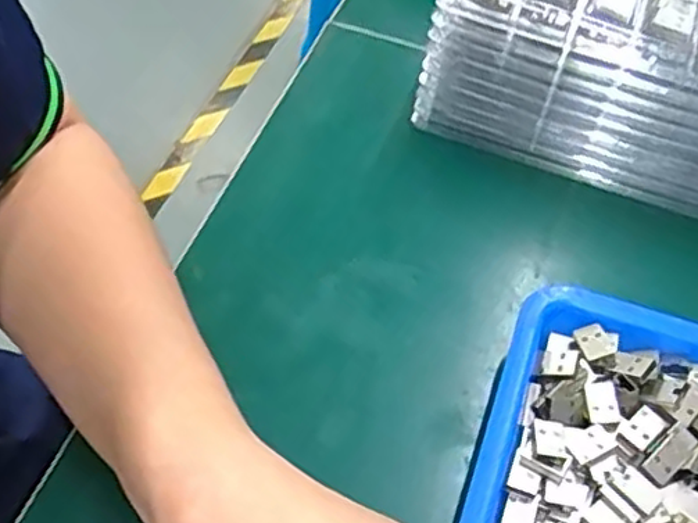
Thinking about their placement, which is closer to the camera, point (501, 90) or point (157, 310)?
point (157, 310)

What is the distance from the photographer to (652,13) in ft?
1.280

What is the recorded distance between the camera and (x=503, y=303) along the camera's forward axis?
36.6 centimetres

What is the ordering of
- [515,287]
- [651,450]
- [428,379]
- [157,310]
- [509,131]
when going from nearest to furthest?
[157,310], [651,450], [428,379], [515,287], [509,131]

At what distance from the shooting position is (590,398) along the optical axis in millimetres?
308

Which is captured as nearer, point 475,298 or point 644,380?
point 644,380

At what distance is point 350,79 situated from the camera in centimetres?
45.9

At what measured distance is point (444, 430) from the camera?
31.9 cm

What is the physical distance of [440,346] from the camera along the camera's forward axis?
1.146 ft

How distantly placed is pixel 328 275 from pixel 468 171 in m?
0.112

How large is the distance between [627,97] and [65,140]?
0.825ft

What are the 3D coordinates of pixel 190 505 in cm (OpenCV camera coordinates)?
(-3.9, 6.1, 19.4)

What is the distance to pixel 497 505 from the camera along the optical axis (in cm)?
28.8

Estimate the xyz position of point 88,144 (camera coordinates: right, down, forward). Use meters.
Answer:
(-0.109, -0.048, 0.354)

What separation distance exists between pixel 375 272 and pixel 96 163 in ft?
0.422

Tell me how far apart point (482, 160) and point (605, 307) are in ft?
0.427

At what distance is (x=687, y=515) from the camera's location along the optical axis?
0.925 ft

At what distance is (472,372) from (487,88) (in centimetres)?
15.3

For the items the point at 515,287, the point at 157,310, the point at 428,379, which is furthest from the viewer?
the point at 515,287

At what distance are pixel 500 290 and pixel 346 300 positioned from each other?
0.239 ft

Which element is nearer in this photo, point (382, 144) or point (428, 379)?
point (428, 379)

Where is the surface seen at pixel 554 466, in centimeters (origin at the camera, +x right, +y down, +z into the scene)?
(7.8, 7.8, 28.8)

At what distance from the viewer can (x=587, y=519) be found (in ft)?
0.934
